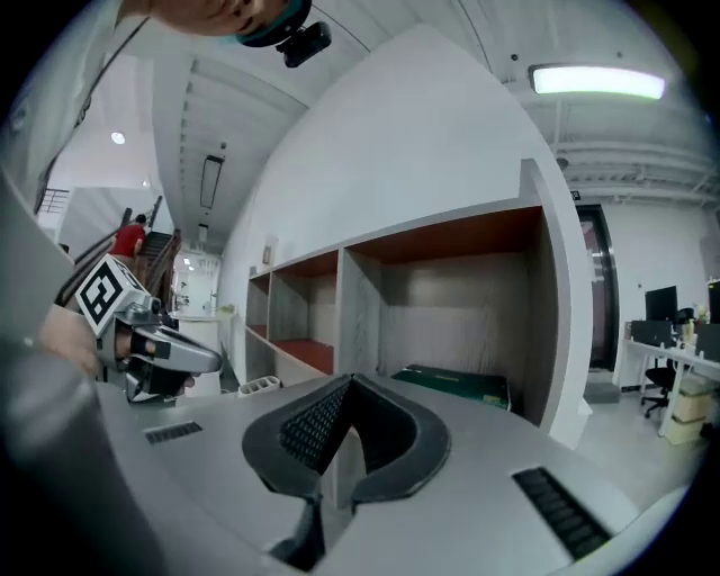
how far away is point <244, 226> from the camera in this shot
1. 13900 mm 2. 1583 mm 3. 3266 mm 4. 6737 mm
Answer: 2
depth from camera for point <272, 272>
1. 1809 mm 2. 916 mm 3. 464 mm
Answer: 3
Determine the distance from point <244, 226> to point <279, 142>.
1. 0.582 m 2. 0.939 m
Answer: 2
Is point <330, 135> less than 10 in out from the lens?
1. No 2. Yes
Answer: 1
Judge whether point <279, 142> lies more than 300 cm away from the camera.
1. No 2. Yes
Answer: 1
